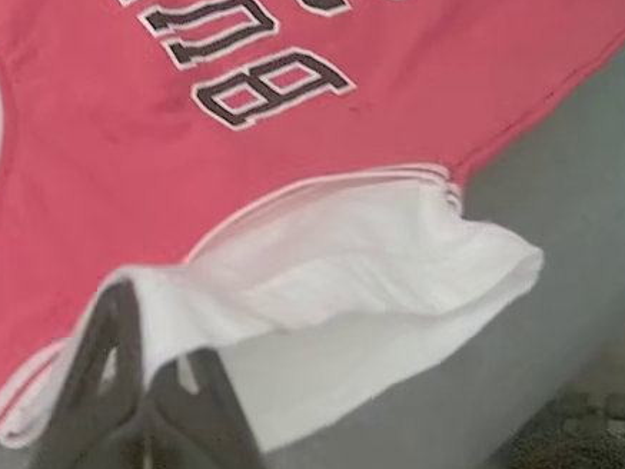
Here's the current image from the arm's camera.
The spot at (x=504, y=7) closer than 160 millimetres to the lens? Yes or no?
No.
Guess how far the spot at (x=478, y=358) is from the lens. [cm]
31.1 centimetres.
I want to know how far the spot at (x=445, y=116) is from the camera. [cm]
26.9 centimetres.
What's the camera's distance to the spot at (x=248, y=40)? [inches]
11.4 inches.
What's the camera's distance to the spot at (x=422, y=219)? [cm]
18.2 centimetres.
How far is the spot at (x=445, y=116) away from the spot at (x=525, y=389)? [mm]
129 millimetres.
